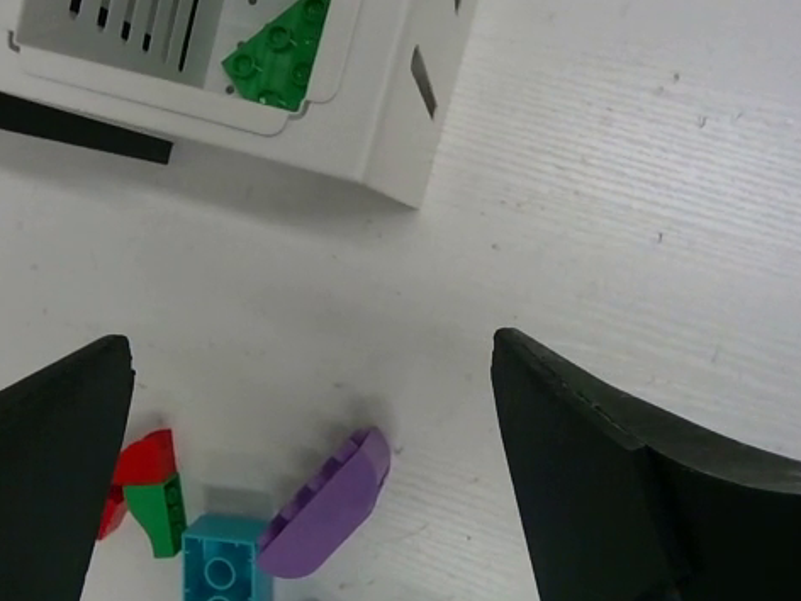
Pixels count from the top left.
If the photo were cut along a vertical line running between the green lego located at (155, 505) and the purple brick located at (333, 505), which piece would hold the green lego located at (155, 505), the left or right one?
left
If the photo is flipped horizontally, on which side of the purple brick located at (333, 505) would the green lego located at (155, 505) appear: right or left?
right
